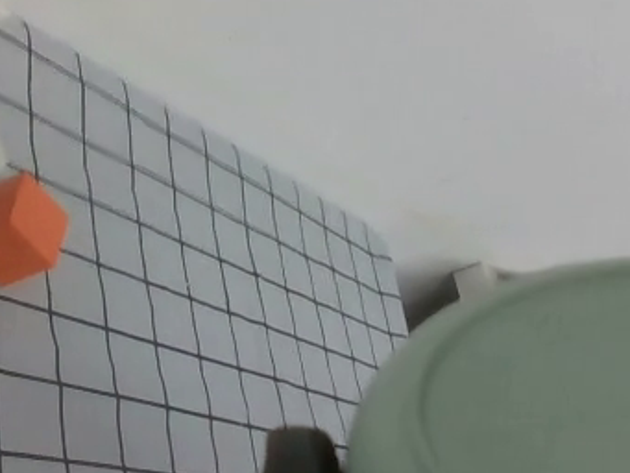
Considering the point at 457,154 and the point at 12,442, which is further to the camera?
the point at 457,154

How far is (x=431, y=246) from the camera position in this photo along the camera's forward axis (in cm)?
83.5

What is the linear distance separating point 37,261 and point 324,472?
359 mm

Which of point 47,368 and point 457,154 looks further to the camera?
point 457,154

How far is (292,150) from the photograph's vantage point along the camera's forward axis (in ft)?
2.268

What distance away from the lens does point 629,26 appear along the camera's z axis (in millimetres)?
655

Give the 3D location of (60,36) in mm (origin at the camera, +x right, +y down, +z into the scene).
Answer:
(-130, -103, 567)

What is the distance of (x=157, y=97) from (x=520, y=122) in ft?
0.765

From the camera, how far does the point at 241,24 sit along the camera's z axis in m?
0.589

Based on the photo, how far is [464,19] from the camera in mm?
618

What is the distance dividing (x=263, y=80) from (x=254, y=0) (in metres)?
0.063

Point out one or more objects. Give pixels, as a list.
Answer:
- cup [599,464]

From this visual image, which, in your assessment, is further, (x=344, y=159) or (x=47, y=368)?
(x=344, y=159)

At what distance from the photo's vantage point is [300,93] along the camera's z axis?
0.644m

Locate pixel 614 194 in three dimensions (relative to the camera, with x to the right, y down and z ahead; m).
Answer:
(0.211, -0.029, 0.815)

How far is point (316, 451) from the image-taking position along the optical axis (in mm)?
110

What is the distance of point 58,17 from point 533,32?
0.862ft

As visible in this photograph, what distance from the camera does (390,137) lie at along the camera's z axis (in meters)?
0.700
